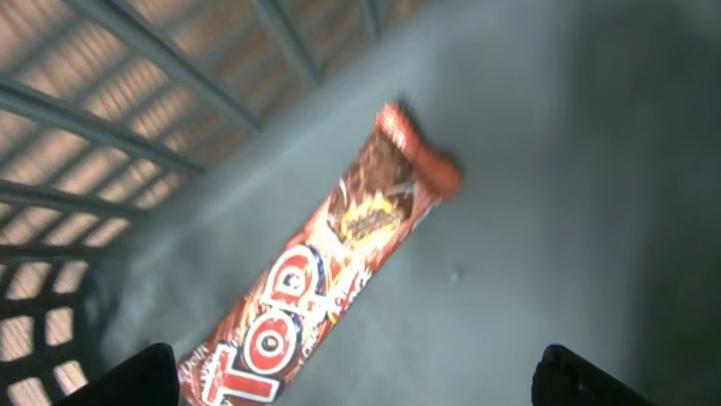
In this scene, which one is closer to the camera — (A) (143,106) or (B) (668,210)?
(A) (143,106)

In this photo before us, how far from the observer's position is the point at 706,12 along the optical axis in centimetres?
22.2

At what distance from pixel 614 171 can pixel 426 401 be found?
0.143 meters

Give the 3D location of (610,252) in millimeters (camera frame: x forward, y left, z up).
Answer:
(220, -118, -24)

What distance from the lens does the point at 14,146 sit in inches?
5.55

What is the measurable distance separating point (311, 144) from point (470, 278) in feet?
0.341

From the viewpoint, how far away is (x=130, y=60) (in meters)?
0.144

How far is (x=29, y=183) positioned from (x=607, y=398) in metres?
0.181

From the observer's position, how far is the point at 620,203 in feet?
0.724

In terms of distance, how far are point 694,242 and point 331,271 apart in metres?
0.170

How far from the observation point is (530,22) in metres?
0.230

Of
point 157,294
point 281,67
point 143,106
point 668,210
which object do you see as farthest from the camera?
point 157,294

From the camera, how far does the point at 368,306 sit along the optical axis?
23.1 centimetres

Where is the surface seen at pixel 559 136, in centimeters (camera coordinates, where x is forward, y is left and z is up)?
(22.6, -9.6, 3.2)

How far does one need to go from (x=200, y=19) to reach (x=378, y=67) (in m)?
0.106

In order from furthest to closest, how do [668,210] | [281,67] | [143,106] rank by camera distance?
[668,210], [281,67], [143,106]

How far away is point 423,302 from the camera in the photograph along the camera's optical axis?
22.8cm

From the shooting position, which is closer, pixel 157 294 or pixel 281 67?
pixel 281 67

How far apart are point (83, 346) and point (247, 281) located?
0.090 metres

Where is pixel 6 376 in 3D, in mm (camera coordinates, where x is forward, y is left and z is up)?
(190, 150, -73)

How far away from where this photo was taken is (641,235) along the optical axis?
0.717 ft

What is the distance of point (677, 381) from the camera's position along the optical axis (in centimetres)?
21.3
